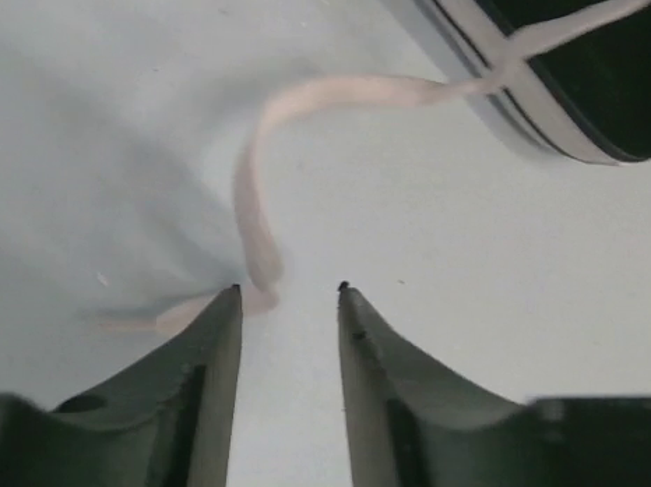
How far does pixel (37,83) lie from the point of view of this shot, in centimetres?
14.1 centimeters
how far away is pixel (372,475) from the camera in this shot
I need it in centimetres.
10.1 centimeters
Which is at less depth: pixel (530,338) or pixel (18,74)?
pixel (18,74)
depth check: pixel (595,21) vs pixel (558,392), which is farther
pixel (558,392)
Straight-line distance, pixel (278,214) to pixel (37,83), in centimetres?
7.8 centimeters
